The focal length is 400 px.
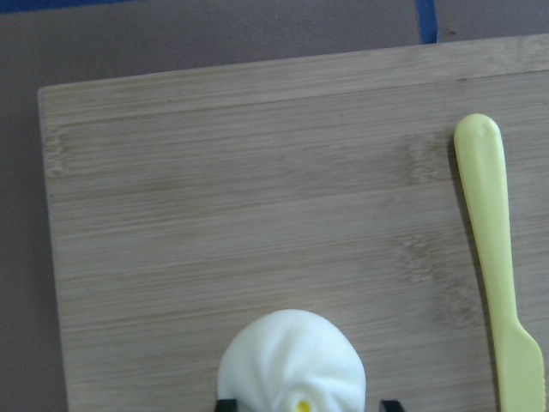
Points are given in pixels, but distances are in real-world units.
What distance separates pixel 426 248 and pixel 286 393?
9.2cm

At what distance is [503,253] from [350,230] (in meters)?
0.07

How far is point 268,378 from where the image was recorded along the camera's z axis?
0.481ft

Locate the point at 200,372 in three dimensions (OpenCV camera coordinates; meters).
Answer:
(-0.033, 0.075, 0.176)

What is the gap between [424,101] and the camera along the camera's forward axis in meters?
0.19

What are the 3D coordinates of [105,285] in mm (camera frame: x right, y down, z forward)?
(-76, 36, 176)

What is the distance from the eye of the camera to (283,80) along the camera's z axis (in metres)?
0.19

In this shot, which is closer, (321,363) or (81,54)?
(321,363)

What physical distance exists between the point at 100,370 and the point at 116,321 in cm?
2.2

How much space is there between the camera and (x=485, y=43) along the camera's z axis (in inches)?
7.48

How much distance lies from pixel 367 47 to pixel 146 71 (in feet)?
0.36

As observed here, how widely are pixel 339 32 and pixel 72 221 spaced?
0.506 feet

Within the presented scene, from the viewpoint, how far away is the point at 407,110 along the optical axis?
18.7 cm

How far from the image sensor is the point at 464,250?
0.18m

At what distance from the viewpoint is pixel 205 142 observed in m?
0.18

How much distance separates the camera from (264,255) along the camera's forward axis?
0.594ft

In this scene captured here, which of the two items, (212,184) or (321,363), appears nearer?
(321,363)

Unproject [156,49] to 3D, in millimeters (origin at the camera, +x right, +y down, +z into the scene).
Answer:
(-57, -75, 190)

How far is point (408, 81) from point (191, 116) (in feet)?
0.34

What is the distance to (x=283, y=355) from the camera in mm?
148
